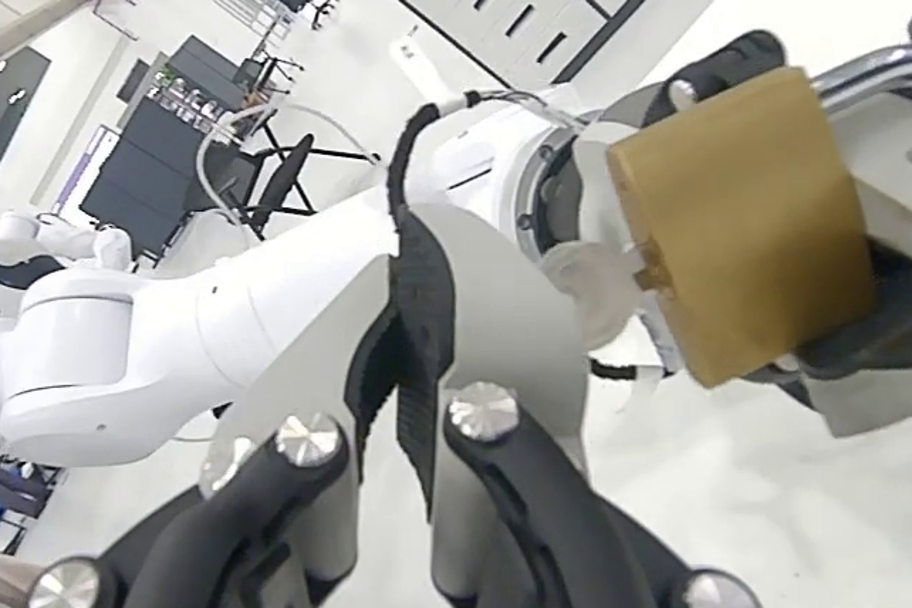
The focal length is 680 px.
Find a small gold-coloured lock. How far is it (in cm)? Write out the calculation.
Pixel: (736, 193)
Endpoints: (691, 108), (799, 346)
Size in the image = √((799 − 691)² + (346 − 108)²) = 261 px
True size ≈ 4.4 cm
Depth = focal length × true size / size in the image = 680 × 4.4 / 261 = 11.5 cm
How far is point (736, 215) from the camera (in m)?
0.109
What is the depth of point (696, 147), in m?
0.109
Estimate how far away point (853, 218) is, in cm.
10.8
